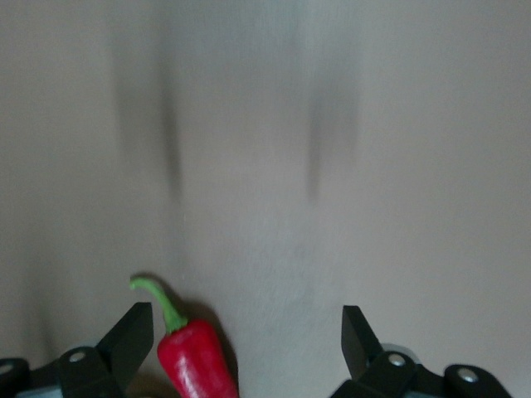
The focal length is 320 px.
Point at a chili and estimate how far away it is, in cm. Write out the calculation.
Location: (195, 366)
Edges: (158, 348), (213, 327)
Span in the image = sqrt((213 - 158)^2 + (348 - 327)^2) = 59 px
True span: about 4.1 cm
Depth = focal length * true span / span in the image = 320 * 4.1 / 59 = 22.2 cm
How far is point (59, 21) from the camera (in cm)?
19.7
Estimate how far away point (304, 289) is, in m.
0.244
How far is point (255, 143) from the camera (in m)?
0.216
